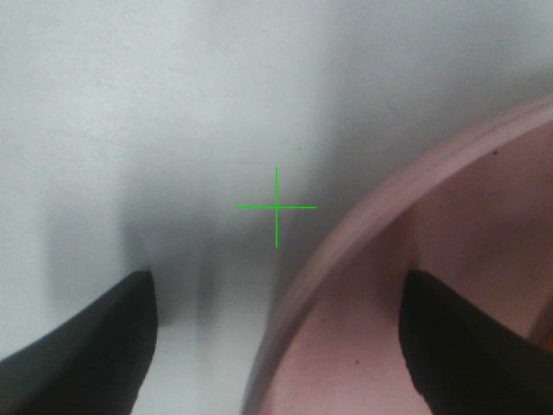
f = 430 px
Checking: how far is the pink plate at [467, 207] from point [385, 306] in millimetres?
Approximately 35 mm.
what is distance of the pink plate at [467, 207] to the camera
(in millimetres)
Around 117 mm.
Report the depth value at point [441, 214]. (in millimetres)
Roughly 116 mm.
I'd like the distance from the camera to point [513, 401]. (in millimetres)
About 70 mm from the camera.
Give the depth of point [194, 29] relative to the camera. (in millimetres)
It's 100 mm away.
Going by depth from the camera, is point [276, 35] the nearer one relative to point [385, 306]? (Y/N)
Y
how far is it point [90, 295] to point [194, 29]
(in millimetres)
I'd say 73 mm.
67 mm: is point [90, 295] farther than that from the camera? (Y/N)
Y
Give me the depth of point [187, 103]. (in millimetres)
104 mm from the camera.
